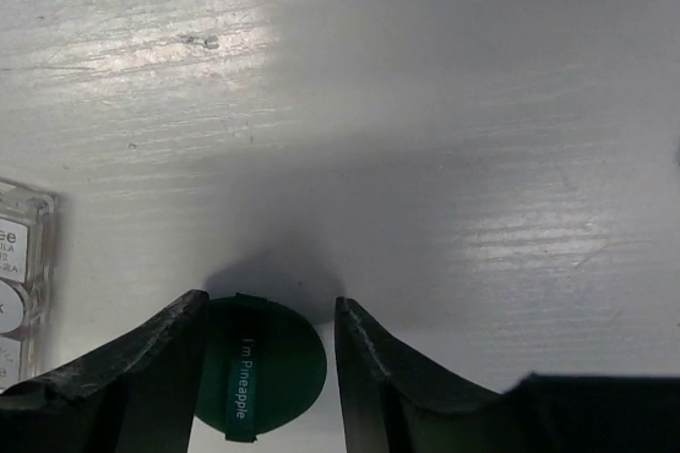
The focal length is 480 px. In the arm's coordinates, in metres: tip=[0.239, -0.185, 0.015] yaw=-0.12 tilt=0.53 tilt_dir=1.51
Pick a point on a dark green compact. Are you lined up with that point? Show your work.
Dark green compact: at (265, 366)
Spot straight below the gripper: (268, 305)
Offset right in the picture ~ 0.000 m
Offset up in the picture ~ -0.021 m
Picture right, in the arm's axes = (cos(yaw), sin(yaw)) = (cos(-0.12), sin(-0.12)) = (0.993, -0.120)
Picture up, in the arm's axes = (-sin(yaw), cos(yaw)) = (0.120, 0.993)
Move = offset right * picture right + offset up * picture up = 0.000 * (0.993, -0.120) + (-0.021) * (0.120, 0.993) = (-0.003, -0.021) m
New position = tip + move = (0.239, -0.185) + (-0.003, -0.021) = (0.236, -0.206) m
Length of the move = sqrt((-0.003)**2 + (-0.021)**2) = 0.021 m
Lined up (within 0.02 m)? 0.021 >= 0.02, so no
